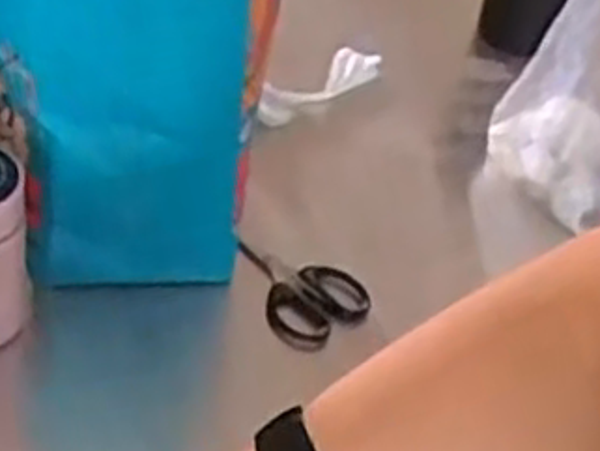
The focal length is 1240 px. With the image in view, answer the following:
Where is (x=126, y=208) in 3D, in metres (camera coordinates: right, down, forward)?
(-0.111, -0.011, 0.783)

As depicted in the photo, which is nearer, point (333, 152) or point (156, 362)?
point (156, 362)

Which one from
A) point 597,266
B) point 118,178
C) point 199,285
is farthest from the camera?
point 199,285

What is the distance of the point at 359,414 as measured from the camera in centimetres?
42.6

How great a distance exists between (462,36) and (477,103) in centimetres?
32.4

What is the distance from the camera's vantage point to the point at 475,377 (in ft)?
1.34

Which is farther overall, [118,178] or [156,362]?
[156,362]

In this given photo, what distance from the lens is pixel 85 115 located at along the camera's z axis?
74.1cm

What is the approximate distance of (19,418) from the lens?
33.62 inches

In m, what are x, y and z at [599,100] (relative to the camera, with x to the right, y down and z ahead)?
(0.214, -0.091, 0.921)

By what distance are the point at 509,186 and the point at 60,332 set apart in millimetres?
361

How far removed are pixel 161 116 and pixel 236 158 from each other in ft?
0.19

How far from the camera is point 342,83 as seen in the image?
104.2 cm

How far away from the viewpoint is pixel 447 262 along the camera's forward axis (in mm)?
883

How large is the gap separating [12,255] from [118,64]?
0.427 feet

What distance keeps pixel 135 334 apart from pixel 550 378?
1.630 ft

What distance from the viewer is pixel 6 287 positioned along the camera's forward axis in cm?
74.3

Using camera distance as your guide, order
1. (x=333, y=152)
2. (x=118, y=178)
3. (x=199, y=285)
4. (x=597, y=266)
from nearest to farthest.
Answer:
(x=597, y=266), (x=118, y=178), (x=199, y=285), (x=333, y=152)

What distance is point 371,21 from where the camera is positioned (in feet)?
4.27

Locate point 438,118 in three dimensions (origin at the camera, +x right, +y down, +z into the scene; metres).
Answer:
(0.114, -0.089, 1.043)

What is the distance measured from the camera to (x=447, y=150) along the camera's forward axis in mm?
998

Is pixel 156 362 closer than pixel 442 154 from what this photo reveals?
Yes

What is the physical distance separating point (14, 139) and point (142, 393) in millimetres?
213
